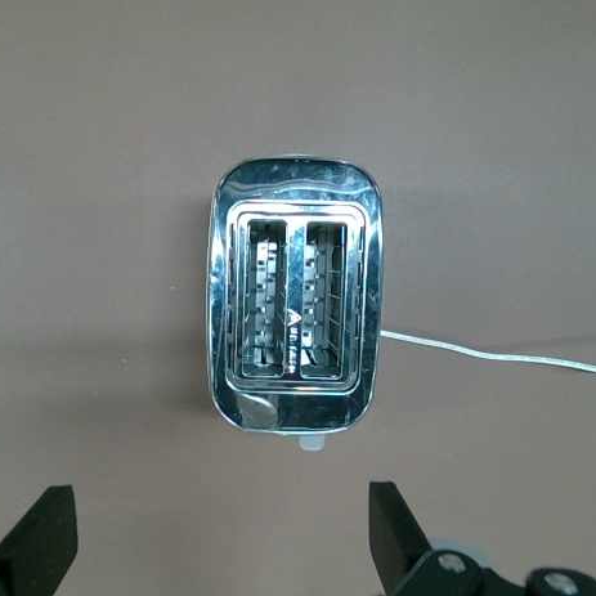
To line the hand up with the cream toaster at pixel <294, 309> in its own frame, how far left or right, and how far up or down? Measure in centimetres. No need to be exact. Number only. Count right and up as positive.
(5, 3)
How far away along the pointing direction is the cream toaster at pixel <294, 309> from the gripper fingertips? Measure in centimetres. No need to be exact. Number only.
28
